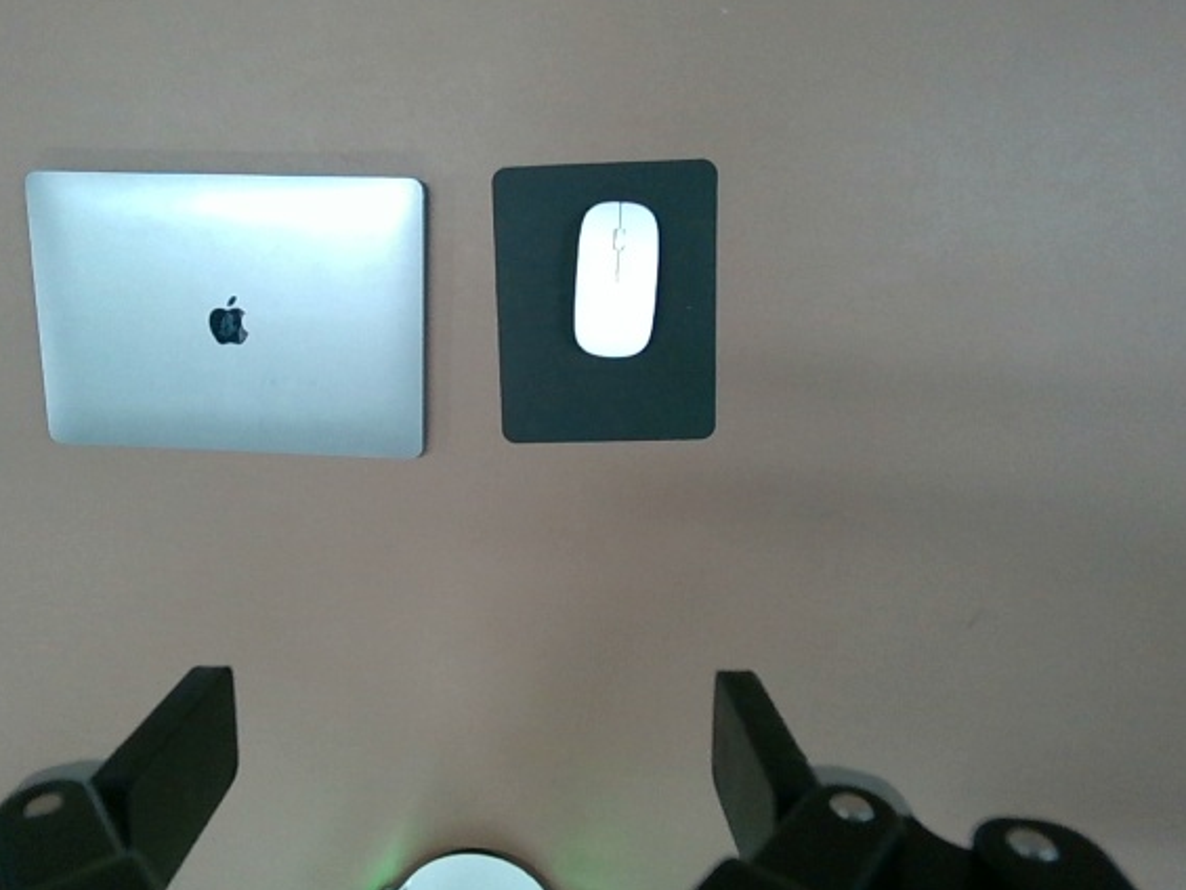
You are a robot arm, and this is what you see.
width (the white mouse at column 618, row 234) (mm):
58
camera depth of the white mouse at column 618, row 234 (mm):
589
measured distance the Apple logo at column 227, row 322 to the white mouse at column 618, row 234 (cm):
30
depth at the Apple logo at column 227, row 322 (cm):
62
